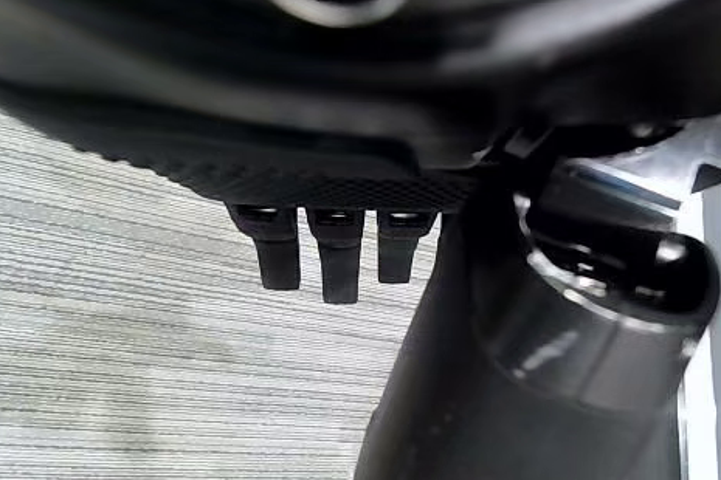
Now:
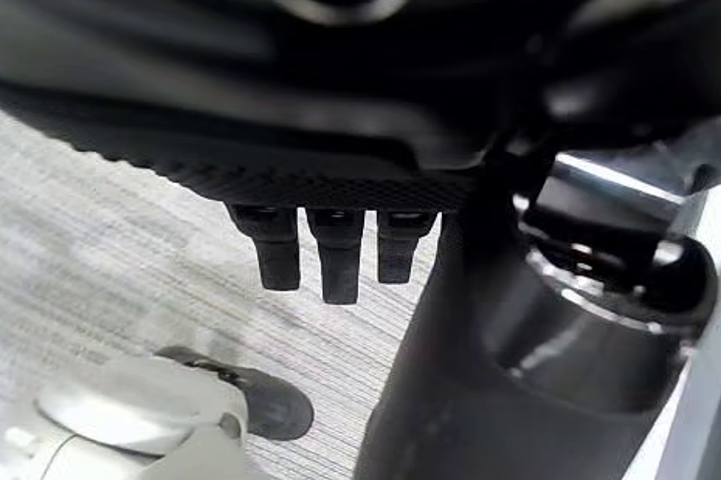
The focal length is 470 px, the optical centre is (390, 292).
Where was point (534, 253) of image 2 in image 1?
on the gripper
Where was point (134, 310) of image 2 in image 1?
[253, 338]
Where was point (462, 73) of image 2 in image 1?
on the gripper
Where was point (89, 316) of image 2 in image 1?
[221, 357]
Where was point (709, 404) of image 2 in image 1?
[719, 240]
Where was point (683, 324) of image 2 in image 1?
on the gripper
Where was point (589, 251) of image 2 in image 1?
on the gripper
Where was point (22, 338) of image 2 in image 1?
[177, 395]
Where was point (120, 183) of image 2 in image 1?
[197, 235]
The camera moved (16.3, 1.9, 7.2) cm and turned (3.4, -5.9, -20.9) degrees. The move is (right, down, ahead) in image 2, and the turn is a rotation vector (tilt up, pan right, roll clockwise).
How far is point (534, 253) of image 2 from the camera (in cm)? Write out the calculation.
In image 1: it moves with the camera, so can't triangulate
Depth ≈ 5.9 cm
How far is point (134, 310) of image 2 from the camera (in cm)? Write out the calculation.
In image 1: (253, 338)
Lens distortion: small
With the camera's turn undone = (253, 338) rotated by (-3.4, 5.9, 20.9) degrees = (291, 322)
Disparity in x = 291 - 134 = 157 px
Pixels from centre = 291 - 390 = -99 px
Depth = (focal length × move right - pixels from centre × move ahead) / disparity = (470 × 16.3 - (-99) × 7.2) / 157 = (7661 - (-712.8)) / 157 = 8373.8 / 157 = 53.3 cm
